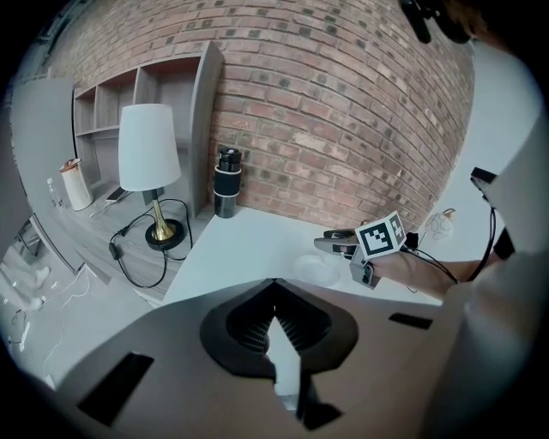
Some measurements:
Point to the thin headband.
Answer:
no thin headband visible
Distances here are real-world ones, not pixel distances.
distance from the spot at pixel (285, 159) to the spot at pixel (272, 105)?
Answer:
around 20.2 centimeters
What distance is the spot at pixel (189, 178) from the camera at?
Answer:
around 38.4 centimeters
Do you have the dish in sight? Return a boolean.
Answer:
true
